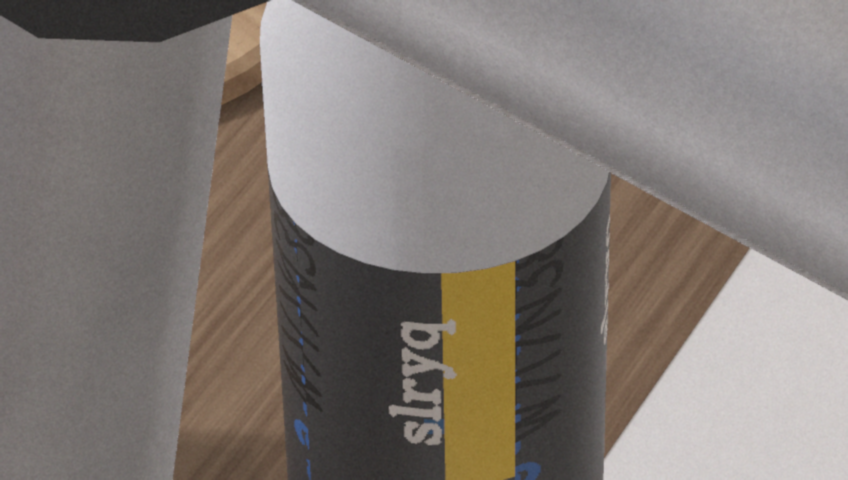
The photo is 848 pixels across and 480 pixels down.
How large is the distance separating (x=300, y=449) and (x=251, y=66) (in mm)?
223

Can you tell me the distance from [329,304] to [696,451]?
17.9cm

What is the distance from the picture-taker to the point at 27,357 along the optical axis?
0.50m

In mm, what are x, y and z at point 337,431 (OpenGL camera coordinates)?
(-20, -43, -807)

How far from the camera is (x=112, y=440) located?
0.52m

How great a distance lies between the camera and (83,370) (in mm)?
507

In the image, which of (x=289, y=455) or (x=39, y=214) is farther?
(x=289, y=455)

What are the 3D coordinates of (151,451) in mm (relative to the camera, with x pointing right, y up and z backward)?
(-41, -32, -532)

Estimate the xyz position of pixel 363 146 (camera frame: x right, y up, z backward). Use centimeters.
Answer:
(-1.3, 1.9, -74.1)

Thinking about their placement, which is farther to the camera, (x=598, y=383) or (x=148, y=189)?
(x=598, y=383)

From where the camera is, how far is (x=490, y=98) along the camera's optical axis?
1.403 feet

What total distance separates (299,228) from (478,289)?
1.64 inches

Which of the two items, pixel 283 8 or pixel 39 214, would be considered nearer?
pixel 39 214

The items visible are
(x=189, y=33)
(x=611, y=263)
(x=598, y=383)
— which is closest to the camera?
(x=189, y=33)

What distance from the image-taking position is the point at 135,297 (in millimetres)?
505

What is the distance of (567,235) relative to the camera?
77.0cm

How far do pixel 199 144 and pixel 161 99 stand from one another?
0.02m

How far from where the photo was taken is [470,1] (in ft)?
1.36

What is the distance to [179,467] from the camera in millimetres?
927

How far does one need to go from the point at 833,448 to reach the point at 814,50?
0.54 meters

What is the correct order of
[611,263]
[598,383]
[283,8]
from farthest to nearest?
[611,263], [598,383], [283,8]

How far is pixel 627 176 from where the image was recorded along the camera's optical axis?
426mm

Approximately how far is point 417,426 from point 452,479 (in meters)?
0.02
